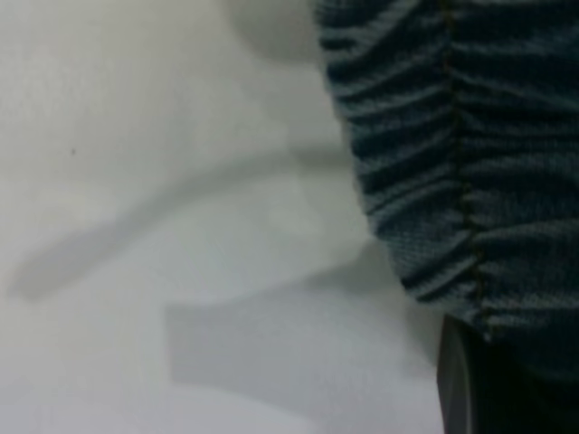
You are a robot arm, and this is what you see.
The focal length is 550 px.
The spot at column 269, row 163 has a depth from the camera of 109 mm.
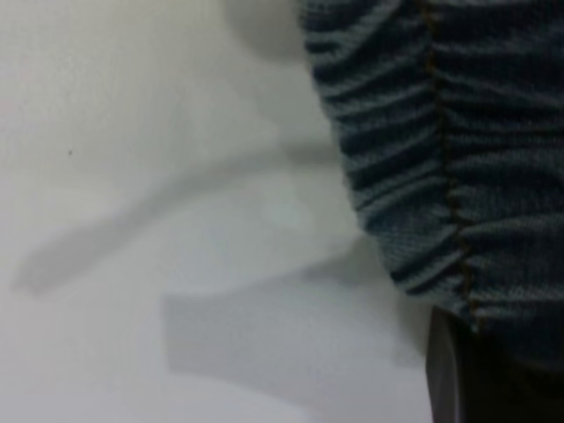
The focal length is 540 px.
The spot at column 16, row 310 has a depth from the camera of 120 mm.
